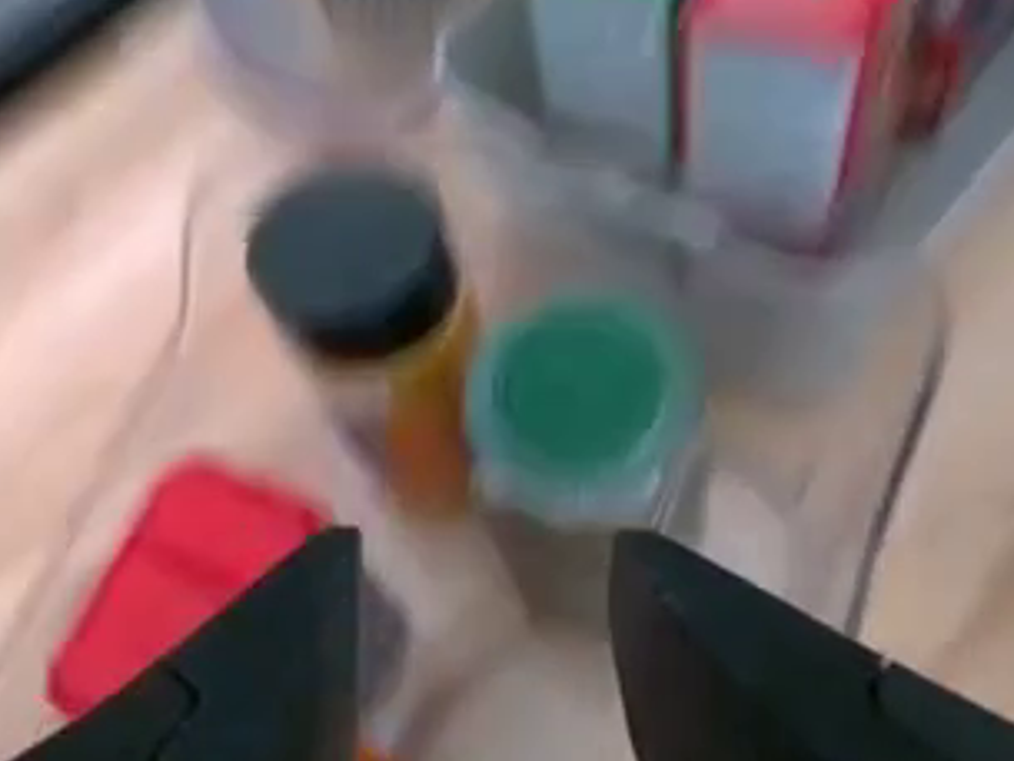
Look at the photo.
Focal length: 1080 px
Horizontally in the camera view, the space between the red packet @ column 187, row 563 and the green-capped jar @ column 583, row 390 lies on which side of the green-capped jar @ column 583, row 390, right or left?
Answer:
left
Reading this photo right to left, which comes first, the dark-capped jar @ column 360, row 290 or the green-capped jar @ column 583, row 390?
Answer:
the green-capped jar
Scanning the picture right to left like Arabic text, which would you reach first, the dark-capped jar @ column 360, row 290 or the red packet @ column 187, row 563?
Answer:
the dark-capped jar
